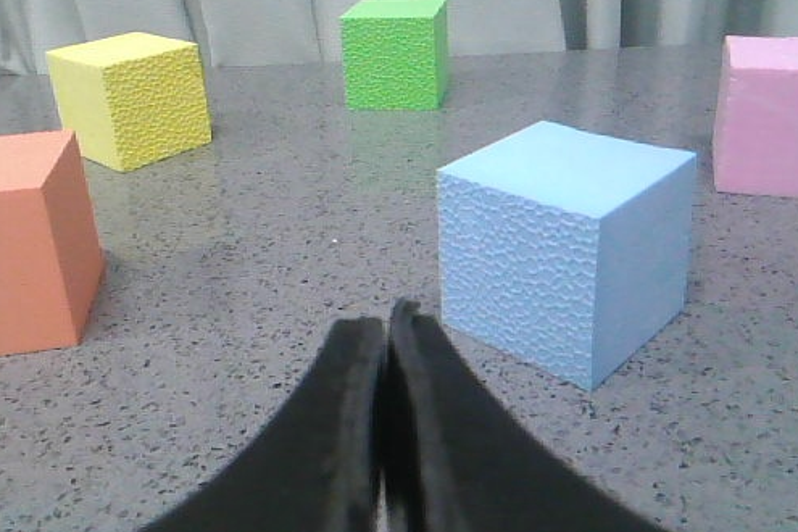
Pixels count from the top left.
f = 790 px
Looking at a see-through print of this image from behind, is the yellow cube at x=129, y=91 to the right or left of the green cube at x=394, y=36?
right

To move the yellow cube at x=129, y=91 onto the spot of the green cube at x=394, y=36 by the shortest path, which way does it go in the image, left or right?
right

